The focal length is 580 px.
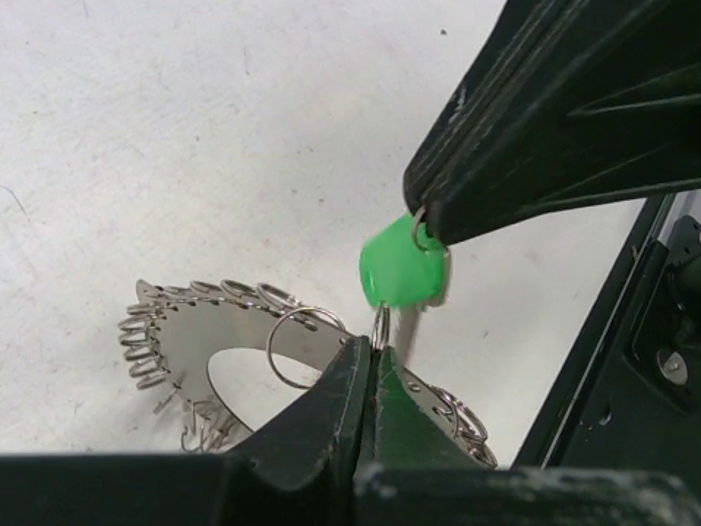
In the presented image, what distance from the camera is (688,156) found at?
0.131m

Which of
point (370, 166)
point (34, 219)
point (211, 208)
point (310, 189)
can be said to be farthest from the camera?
point (370, 166)

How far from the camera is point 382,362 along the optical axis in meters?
0.125

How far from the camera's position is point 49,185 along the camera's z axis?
0.995 feet

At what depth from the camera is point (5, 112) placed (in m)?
0.314

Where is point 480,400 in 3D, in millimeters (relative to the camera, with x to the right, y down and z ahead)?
(79, 83, 341)

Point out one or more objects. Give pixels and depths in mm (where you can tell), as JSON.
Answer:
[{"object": "green-headed key", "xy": [406, 265], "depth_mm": 138}, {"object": "keyring", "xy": [204, 349]}]

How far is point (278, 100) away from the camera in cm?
39.4

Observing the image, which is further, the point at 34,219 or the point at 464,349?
the point at 464,349

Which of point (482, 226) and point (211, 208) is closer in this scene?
point (482, 226)

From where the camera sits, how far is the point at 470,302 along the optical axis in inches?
14.74

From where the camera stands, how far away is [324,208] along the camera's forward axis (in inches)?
14.33

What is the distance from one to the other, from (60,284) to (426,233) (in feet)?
0.715

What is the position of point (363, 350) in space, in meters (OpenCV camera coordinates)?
(0.003, 0.021, 0.134)

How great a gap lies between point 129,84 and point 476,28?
1.067 feet

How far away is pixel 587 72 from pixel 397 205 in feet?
0.917

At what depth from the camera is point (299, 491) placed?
46 millimetres

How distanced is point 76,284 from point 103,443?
78 mm
